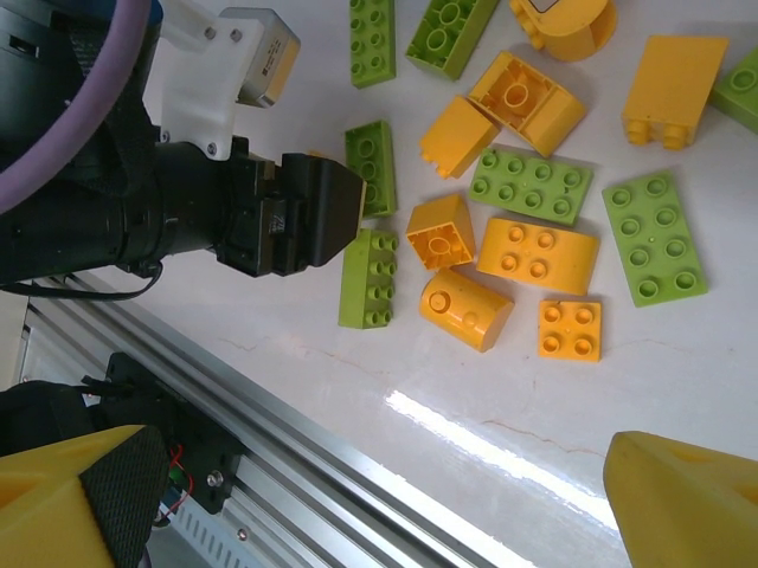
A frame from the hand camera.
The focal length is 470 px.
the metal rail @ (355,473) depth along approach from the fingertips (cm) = 17
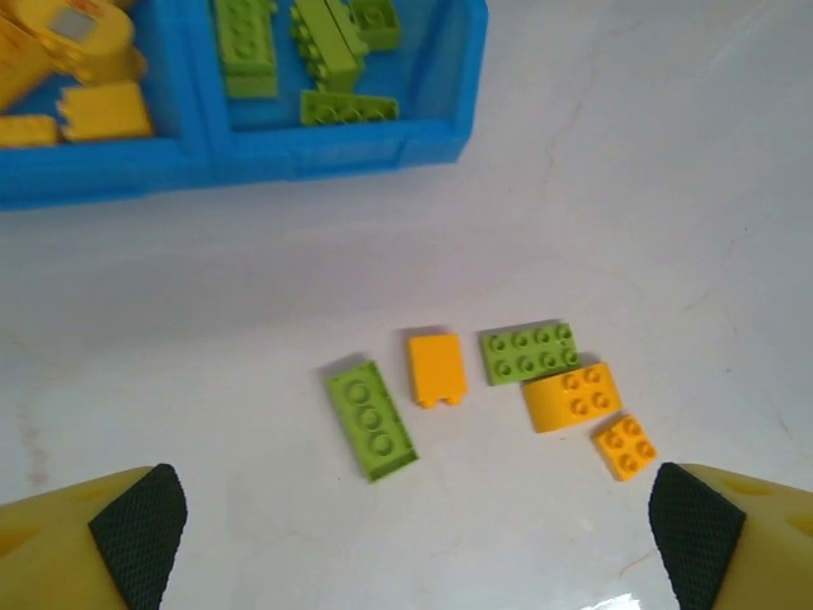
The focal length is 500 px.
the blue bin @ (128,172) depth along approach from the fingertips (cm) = 19
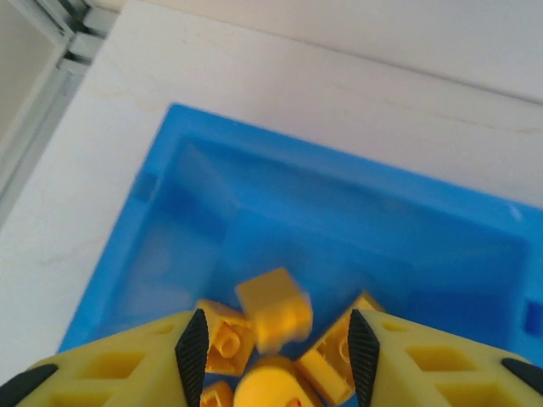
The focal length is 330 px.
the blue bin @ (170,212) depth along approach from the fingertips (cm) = 6
